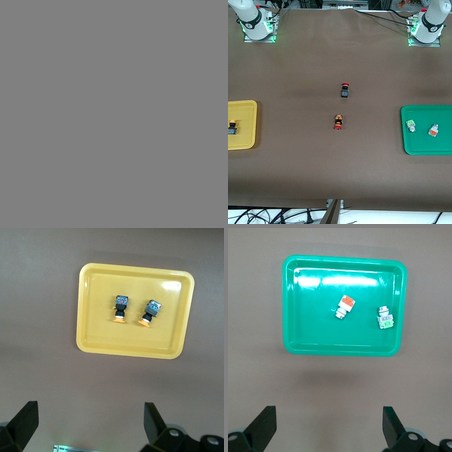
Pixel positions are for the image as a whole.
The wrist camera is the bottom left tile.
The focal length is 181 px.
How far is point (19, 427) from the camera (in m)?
0.117
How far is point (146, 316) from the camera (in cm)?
54.6
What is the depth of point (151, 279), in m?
0.548
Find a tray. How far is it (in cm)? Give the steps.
Pixel: (82, 312)
Edge pixels: (78, 306), (188, 316)
Size in pixels = sqrt((188 - 78)**2 + (316 - 306)**2) = 110 px
Physical size ~ 33.7 cm
Depth = focal length * physical size / size in pixels = 181 * 33.7 / 110 = 55.5 cm
